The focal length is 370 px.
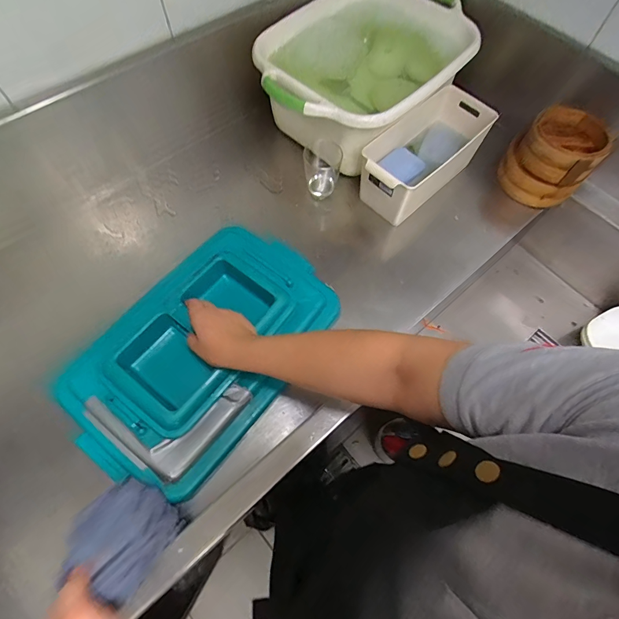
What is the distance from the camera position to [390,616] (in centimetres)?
22.3

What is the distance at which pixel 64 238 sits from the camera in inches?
28.68

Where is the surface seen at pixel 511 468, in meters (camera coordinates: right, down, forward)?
(0.132, 0.103, 0.240)

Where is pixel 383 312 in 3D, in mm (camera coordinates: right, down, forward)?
(140, 5, 699)

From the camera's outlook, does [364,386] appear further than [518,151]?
No

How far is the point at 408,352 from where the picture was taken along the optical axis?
381mm

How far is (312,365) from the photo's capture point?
0.43 meters

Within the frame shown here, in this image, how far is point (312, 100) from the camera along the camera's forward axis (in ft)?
2.13

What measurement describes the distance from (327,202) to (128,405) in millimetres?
590

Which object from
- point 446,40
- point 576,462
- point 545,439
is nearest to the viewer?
point 576,462

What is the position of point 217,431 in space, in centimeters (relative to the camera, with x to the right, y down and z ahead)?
(-13.6, 18.0, 54.7)

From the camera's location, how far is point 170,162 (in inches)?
31.42

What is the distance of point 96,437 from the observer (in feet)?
1.80

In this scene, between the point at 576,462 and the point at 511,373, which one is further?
the point at 511,373

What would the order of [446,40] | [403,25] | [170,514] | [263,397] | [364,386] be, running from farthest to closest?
[403,25], [446,40], [263,397], [170,514], [364,386]

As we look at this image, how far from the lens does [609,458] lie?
7.66 inches

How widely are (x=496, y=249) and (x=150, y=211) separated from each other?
0.78m

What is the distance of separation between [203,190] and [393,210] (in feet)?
1.33

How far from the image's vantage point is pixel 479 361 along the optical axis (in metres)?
0.32

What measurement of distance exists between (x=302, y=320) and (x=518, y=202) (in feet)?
1.92

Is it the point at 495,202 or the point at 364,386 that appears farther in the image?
the point at 495,202

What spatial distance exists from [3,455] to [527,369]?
0.74m

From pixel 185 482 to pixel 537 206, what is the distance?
2.865ft
